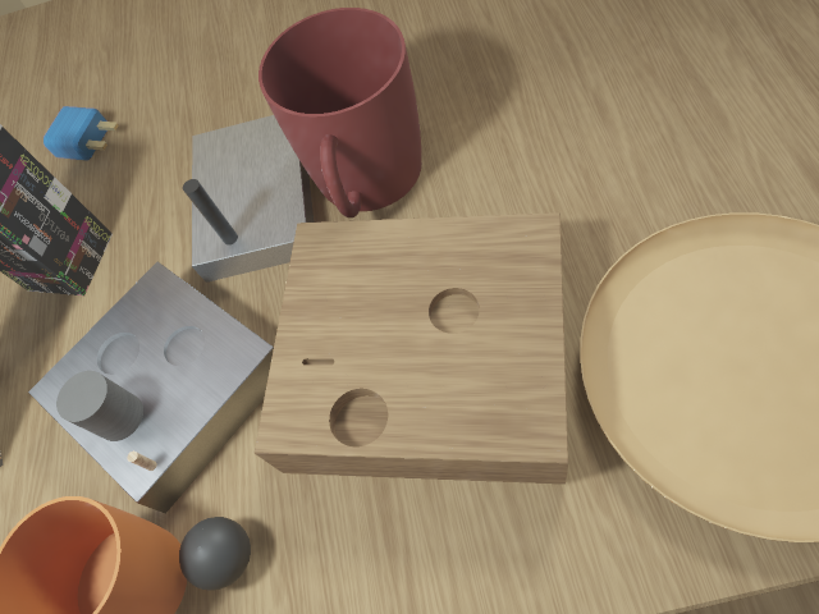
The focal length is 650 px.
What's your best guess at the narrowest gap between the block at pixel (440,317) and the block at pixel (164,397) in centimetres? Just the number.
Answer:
0.7
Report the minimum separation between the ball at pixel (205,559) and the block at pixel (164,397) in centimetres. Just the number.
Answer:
3.4
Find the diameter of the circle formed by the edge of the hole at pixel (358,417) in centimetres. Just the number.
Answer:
3.4
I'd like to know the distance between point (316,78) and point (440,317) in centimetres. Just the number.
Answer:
21.5
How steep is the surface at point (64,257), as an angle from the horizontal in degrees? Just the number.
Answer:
90
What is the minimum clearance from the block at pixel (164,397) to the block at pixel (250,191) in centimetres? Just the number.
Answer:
1.3
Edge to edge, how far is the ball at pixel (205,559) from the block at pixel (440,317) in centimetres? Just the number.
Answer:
3.7
